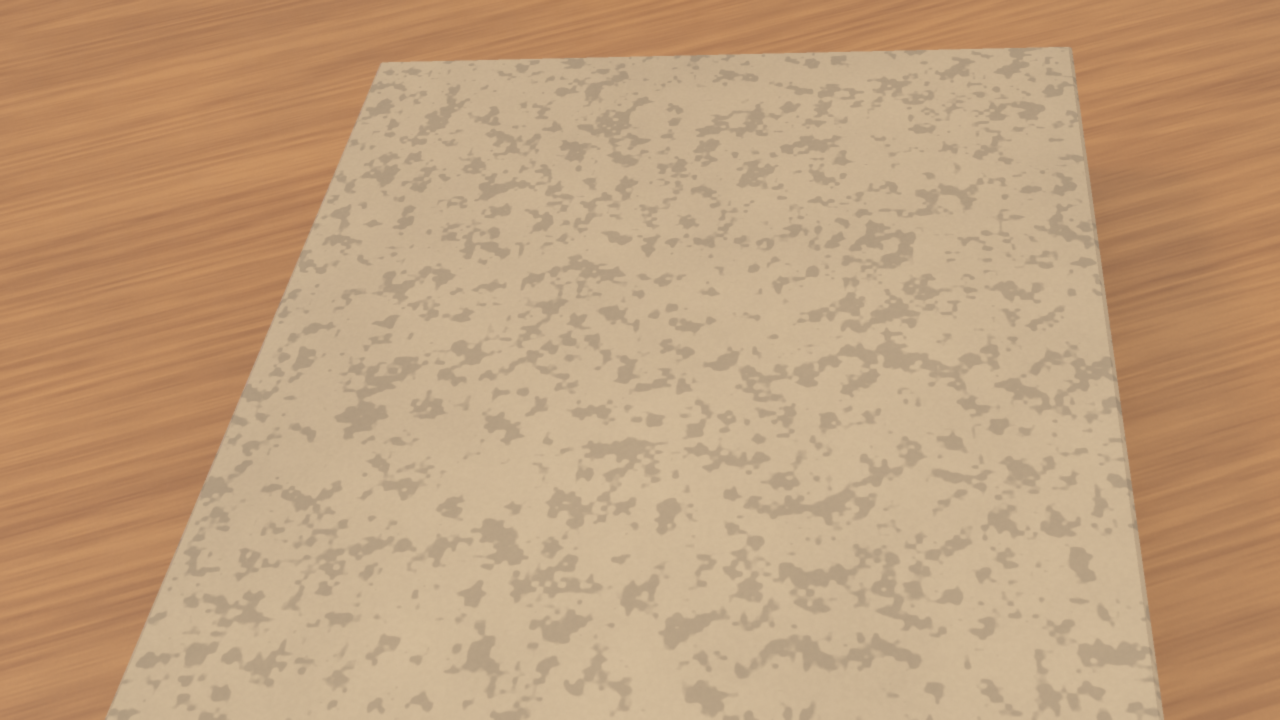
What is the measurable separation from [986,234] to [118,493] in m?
0.163

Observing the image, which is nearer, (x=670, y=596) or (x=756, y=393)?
(x=670, y=596)

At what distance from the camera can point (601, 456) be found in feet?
0.803

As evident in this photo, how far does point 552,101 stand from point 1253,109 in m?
0.151

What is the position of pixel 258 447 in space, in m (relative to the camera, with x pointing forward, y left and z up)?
(0.254, 0.061, -0.014)

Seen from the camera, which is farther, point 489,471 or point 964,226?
point 964,226

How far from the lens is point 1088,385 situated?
0.245 meters

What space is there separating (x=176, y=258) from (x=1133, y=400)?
19.9 cm

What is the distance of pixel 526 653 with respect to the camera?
0.719 feet

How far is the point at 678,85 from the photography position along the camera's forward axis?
12.45 inches

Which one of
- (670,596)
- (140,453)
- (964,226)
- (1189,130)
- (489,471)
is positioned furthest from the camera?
(1189,130)

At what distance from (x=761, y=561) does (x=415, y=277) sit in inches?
3.54

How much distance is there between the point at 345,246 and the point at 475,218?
2.4 cm

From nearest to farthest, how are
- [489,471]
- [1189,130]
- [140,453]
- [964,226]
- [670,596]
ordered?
1. [670,596]
2. [489,471]
3. [964,226]
4. [140,453]
5. [1189,130]

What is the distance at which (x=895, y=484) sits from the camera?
0.235 meters

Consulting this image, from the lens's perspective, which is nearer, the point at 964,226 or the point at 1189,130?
the point at 964,226

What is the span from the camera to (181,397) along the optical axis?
12.18 inches

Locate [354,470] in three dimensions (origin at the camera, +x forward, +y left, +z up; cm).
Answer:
(24.8, 4.5, -1.7)

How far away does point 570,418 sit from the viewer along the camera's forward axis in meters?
0.251

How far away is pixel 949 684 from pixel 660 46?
8.40 inches

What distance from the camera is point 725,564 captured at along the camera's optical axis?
227 millimetres

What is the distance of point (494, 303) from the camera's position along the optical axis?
274mm

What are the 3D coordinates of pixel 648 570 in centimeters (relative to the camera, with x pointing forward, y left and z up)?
(22.8, -0.1, -3.0)
